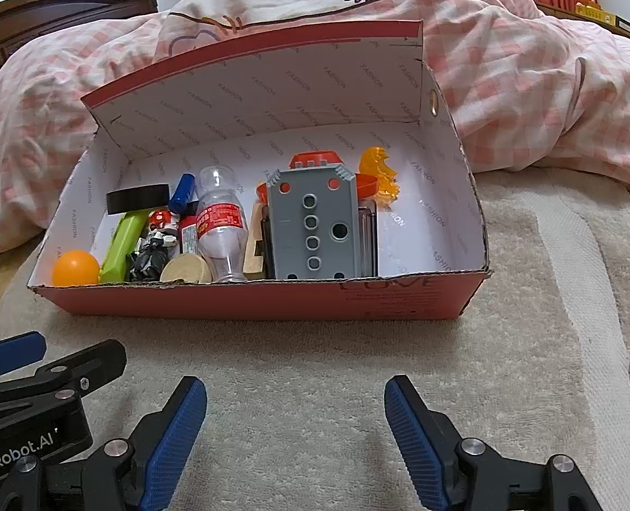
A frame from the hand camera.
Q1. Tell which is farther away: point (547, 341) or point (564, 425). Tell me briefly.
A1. Point (547, 341), by depth.

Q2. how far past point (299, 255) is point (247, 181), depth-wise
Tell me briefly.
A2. Close to 7.5 cm.

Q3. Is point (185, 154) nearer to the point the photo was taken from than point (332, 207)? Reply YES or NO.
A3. NO.

